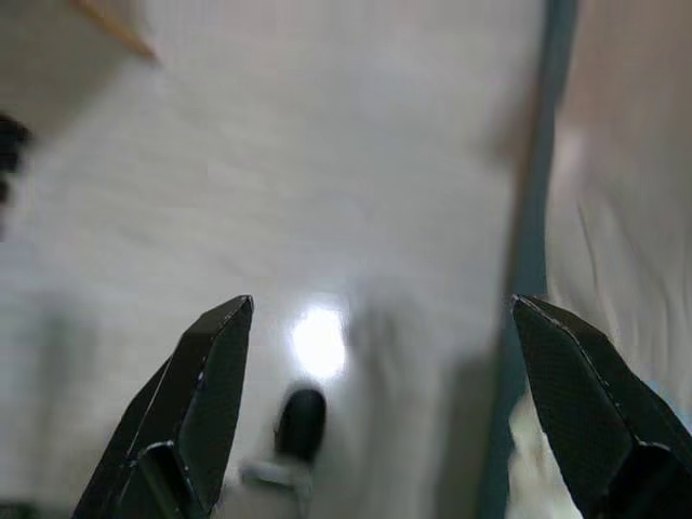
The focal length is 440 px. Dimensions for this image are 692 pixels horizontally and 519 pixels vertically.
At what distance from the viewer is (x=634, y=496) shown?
72mm

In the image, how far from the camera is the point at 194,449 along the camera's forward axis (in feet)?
0.24

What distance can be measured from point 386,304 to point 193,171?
415 mm

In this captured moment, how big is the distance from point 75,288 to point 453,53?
790 millimetres

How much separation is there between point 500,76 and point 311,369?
606 mm

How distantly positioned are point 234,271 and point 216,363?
66.0cm

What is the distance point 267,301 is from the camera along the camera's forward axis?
70.7 cm

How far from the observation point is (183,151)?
0.79 meters

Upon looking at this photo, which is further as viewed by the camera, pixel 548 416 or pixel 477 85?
pixel 477 85

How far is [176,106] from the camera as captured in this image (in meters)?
0.80

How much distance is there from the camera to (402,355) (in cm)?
69.3

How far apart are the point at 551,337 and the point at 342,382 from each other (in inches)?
24.68

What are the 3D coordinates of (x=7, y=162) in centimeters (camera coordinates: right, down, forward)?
(-62.6, -17.0, 80.5)

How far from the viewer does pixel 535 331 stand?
10.0 centimetres

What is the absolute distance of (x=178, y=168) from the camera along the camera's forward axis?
0.79 meters

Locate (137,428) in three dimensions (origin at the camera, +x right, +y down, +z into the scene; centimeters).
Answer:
(-3.3, 2.7, 7.0)

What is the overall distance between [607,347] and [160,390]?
0.265 feet

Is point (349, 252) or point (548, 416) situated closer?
point (548, 416)

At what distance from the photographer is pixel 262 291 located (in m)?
0.71

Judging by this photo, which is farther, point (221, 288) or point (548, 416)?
point (221, 288)

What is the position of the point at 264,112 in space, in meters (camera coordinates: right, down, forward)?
(-0.151, -0.254, 0.785)
